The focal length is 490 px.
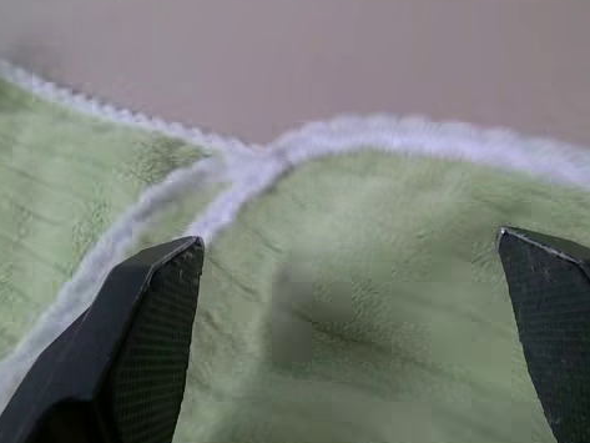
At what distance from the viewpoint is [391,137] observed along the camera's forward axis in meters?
0.127

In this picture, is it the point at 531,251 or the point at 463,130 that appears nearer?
the point at 531,251

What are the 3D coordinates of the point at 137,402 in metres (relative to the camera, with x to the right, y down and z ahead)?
(-0.021, 0.024, 0.066)

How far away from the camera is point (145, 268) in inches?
2.97

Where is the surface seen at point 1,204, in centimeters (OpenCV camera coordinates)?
(-9.4, -0.6, 15.8)

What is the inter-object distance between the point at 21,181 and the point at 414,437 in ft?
0.470

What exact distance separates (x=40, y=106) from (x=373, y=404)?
6.53 inches

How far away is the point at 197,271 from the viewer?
9.5cm

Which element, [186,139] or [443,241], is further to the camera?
[186,139]

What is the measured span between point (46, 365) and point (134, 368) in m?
0.010

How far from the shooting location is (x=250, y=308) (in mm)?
116

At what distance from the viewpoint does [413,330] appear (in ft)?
0.331

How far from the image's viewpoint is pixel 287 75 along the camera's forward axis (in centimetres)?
16.0

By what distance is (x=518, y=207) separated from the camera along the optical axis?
10.7 cm

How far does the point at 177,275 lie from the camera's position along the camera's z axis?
0.085 metres

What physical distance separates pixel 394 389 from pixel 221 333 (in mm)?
41

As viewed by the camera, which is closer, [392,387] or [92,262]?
[392,387]

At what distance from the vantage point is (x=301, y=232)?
12.0 centimetres

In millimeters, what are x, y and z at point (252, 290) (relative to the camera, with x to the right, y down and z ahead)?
(-10, 16, 118)

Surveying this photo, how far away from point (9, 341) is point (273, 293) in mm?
74

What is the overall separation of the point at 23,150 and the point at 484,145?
15.1cm
